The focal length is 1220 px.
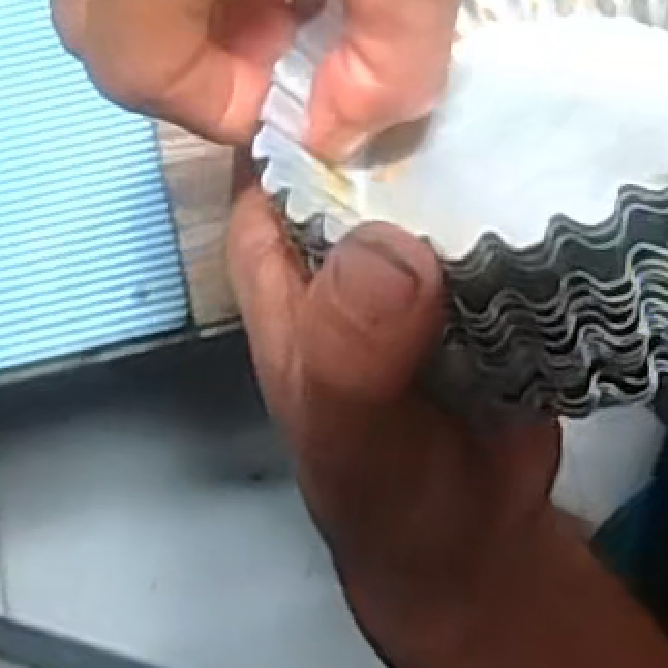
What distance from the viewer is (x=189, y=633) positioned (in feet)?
4.020

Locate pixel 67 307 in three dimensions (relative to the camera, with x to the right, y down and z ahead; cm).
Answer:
(-12.2, -1.3, 55.8)

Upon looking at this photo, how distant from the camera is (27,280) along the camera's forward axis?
22.17 inches

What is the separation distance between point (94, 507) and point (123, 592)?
8.7cm

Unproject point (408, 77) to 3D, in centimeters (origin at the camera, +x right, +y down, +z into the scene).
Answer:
(1.5, -5.0, 23.5)

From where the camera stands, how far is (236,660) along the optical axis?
1.225 meters

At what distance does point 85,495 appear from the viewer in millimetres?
1242

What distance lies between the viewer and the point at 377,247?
204mm

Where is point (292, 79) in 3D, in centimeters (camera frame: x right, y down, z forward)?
(-0.9, -5.6, 26.2)

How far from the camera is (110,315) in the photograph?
557 mm

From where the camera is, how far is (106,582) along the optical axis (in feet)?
4.010

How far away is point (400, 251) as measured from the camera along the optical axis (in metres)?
0.206

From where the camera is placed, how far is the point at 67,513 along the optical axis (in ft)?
4.046
